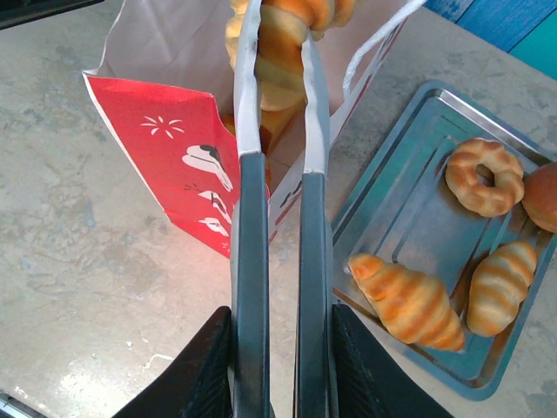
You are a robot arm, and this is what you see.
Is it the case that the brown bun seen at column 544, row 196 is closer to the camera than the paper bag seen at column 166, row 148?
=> Nope.
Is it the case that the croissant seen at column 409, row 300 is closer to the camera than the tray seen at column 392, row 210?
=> Yep.
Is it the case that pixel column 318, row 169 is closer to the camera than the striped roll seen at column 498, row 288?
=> Yep.
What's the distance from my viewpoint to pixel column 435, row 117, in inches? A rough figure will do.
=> Close to 19in.
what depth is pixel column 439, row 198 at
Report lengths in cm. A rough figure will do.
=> Roughly 44cm from the viewpoint.
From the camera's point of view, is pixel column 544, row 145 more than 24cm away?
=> Yep.
